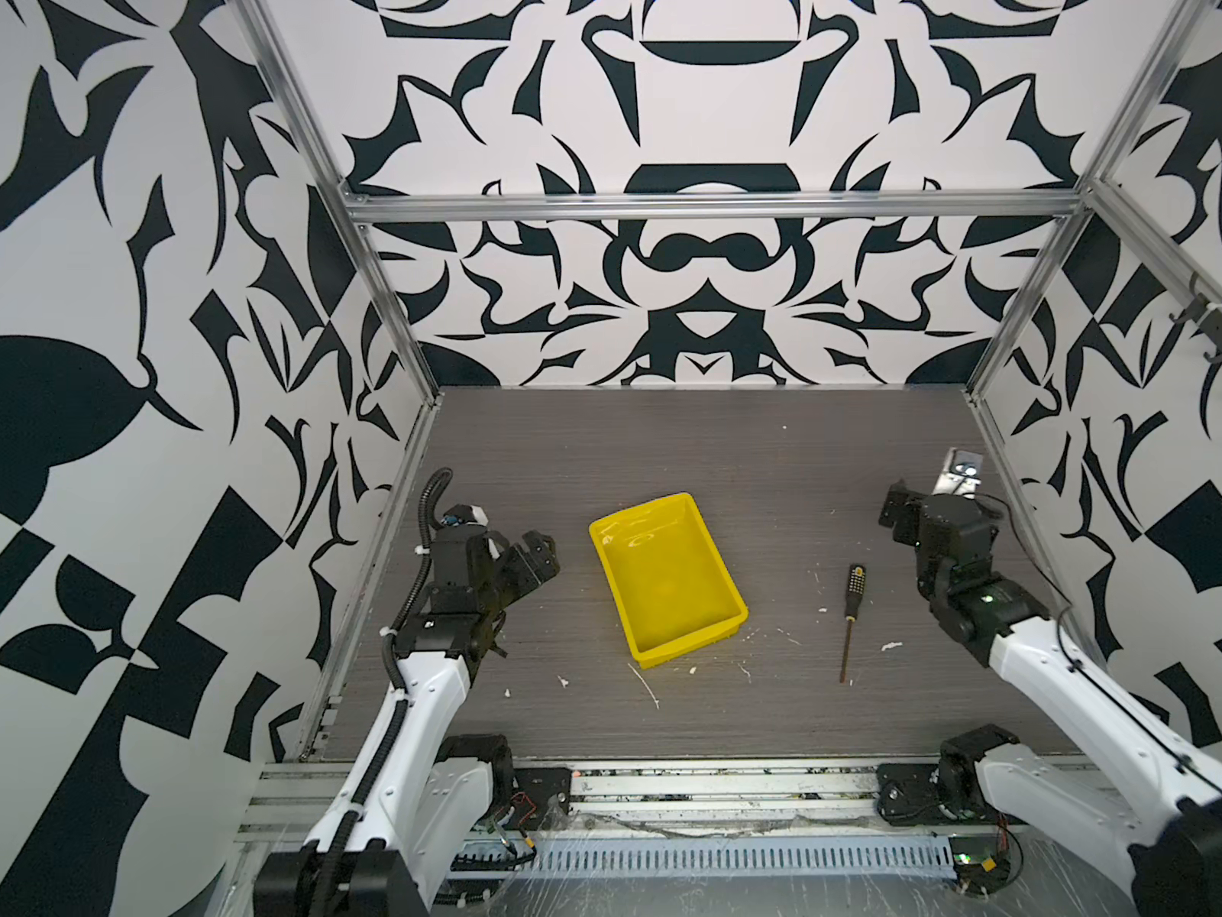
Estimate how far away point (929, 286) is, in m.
1.101
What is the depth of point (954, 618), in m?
0.590
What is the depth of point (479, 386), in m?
1.264
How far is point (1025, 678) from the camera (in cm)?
53.7
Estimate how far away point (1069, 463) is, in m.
0.994
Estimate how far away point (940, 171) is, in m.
0.939
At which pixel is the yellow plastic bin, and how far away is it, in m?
(671, 590), 0.955 m
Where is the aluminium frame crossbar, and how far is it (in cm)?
(347, 206), 93.5 cm
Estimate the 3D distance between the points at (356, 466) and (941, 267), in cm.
111.3
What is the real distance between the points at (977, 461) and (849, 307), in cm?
54.1
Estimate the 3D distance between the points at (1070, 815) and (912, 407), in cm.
86.1
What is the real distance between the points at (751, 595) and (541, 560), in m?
0.363
